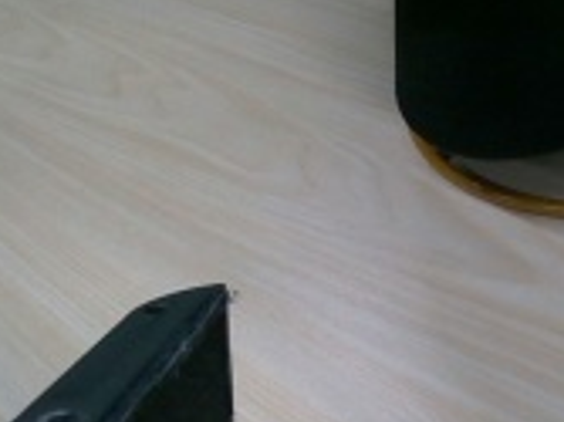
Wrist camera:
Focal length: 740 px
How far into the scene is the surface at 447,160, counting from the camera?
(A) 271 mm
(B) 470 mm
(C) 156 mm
A
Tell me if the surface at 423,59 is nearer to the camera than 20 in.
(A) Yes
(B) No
A
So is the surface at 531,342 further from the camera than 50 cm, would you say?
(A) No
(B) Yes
A
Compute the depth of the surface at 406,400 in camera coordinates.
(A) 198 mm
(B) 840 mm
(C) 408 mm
A
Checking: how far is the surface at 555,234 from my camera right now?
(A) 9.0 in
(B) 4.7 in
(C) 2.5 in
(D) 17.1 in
A
